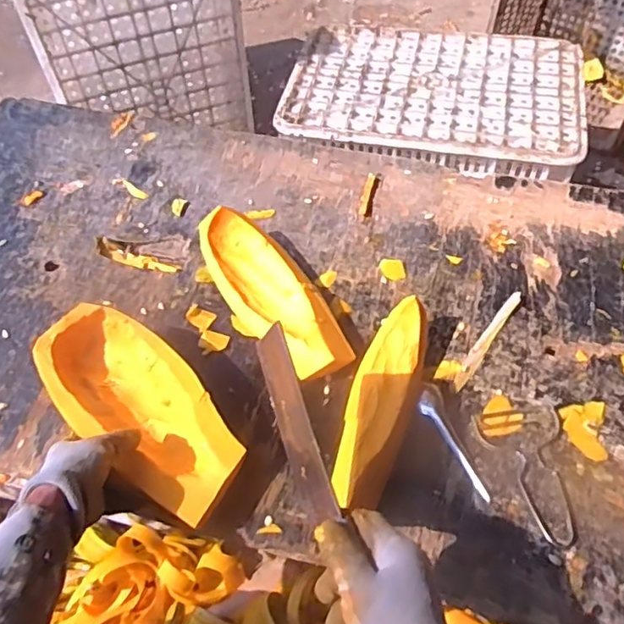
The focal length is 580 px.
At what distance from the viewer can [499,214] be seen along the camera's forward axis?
2.769 ft

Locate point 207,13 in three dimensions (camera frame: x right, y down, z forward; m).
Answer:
(-0.185, -0.529, 1.022)

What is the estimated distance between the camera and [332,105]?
1.04 m

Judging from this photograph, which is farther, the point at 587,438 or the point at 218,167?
the point at 218,167

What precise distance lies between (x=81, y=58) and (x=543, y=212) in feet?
2.66

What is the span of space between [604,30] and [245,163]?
104.1 cm

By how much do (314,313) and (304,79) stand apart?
0.58 metres

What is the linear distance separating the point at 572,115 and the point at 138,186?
0.73 meters

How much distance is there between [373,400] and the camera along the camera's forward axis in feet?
2.17

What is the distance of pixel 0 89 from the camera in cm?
168.6

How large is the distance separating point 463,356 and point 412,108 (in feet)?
1.68

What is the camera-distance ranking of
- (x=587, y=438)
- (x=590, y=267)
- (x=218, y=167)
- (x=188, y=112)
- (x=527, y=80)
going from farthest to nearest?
(x=188, y=112) → (x=527, y=80) → (x=218, y=167) → (x=590, y=267) → (x=587, y=438)

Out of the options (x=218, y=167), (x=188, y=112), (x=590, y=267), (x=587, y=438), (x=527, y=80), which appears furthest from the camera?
(x=188, y=112)

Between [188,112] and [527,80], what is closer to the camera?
[527,80]

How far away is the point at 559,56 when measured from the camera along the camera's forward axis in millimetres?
1067

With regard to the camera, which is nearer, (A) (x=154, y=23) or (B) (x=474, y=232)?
(B) (x=474, y=232)

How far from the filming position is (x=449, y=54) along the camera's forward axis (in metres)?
1.10

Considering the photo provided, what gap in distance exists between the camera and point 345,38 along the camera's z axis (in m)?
1.16

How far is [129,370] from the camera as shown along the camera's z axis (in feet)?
2.27

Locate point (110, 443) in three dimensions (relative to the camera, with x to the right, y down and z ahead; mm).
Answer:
(-195, 127, 564)

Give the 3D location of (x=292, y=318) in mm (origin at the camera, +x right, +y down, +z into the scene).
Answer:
(-24, 8, 730)

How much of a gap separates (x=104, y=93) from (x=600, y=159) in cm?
104.9

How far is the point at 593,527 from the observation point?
0.60 meters
